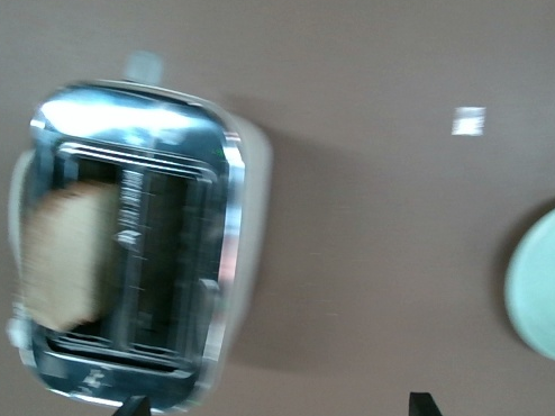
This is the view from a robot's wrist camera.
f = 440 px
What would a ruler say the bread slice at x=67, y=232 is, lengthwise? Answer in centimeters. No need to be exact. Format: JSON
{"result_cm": 10}
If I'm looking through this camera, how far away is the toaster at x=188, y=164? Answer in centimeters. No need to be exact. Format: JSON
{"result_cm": 30}
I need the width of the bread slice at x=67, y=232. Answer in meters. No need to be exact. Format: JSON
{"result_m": 0.06}
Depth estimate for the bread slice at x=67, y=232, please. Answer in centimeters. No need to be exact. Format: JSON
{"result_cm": 29}
